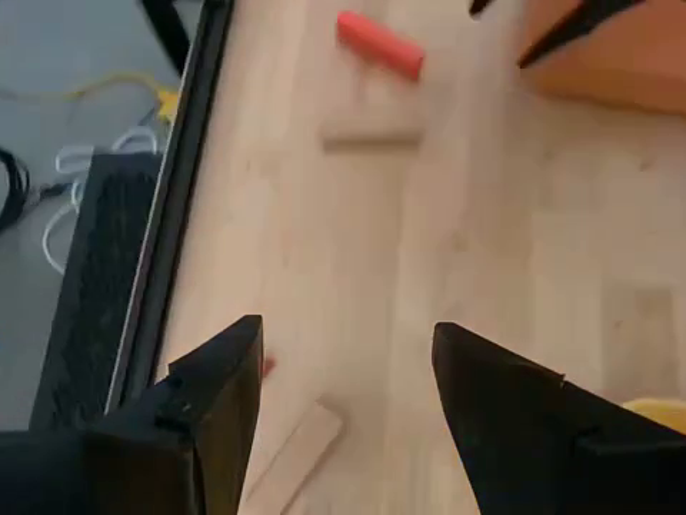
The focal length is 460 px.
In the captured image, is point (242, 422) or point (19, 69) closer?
point (242, 422)

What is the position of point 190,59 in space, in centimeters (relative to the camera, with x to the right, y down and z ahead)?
(-12.4, -16.1, 37.1)

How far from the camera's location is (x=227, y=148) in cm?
36.6

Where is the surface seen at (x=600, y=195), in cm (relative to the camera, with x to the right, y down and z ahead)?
(19.1, -4.6, 35.2)

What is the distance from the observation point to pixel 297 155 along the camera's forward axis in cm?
36.4

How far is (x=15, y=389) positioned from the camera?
1.09 meters

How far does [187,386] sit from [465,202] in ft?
1.02

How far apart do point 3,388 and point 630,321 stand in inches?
52.27

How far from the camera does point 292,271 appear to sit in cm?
33.7

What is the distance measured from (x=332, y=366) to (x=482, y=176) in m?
0.18

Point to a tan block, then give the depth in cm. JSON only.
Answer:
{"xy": [295, 449], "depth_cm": 28.9}

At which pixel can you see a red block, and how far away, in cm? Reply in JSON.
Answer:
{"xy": [382, 46], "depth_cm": 37.2}

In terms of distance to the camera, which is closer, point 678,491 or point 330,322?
point 678,491

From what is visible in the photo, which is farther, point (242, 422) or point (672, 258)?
point (672, 258)

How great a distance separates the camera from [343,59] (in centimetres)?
38.7

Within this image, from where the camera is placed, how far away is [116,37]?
1.41 metres

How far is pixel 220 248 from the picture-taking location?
342mm

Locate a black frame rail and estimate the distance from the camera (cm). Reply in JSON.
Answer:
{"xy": [143, 286], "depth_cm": 31.6}

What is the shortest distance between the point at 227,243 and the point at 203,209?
1.36 inches

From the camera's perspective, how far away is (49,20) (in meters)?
1.43
